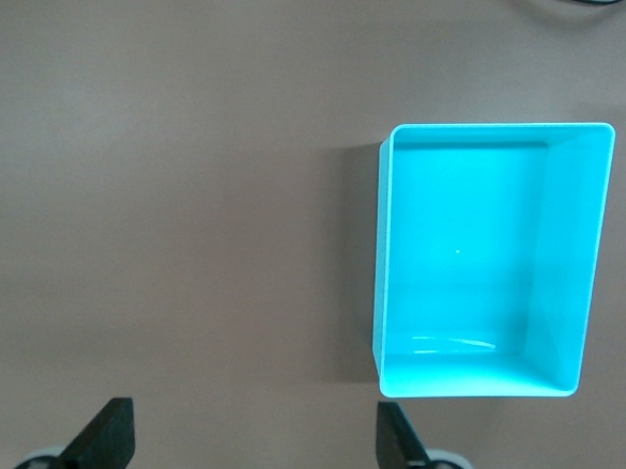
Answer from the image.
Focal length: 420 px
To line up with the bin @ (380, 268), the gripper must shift right.
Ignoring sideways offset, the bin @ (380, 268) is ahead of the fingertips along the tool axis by 36.6 centimeters.
